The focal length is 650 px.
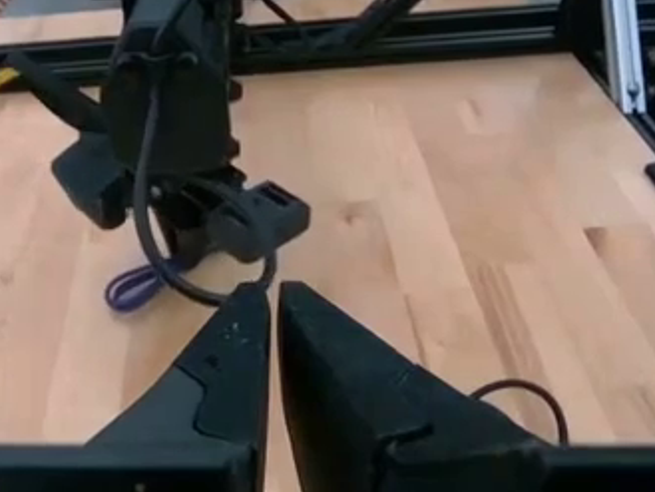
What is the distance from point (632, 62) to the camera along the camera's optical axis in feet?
2.063

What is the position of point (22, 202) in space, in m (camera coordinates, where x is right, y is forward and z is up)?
(-0.257, 0.510, 0.036)

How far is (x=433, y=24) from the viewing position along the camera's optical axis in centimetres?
70.0

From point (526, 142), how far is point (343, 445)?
552 millimetres

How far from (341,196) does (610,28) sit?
315mm

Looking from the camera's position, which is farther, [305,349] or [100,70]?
[100,70]

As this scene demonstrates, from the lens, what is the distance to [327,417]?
7.7 centimetres

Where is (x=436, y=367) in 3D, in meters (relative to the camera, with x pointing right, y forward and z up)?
(0.065, 0.421, -0.074)

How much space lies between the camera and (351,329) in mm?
88

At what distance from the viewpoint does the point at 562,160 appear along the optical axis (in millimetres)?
570

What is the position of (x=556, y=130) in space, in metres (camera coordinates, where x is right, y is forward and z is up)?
(0.195, 0.600, 0.102)

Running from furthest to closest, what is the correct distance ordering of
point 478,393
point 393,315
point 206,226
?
point 393,315 > point 478,393 > point 206,226

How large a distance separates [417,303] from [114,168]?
224mm

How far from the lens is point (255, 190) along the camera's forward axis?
38.1cm

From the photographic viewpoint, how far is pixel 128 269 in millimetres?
464

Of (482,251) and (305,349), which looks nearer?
(305,349)

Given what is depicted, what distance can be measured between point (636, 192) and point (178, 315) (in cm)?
36.5

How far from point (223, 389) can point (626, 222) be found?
50.6cm

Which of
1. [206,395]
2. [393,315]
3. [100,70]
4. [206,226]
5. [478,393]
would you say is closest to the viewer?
[206,395]

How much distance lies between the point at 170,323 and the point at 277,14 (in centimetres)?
39.1

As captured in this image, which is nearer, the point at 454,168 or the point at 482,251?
the point at 482,251

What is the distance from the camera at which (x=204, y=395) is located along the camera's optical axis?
0.220ft

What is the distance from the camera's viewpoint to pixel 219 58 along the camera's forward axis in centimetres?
28.6
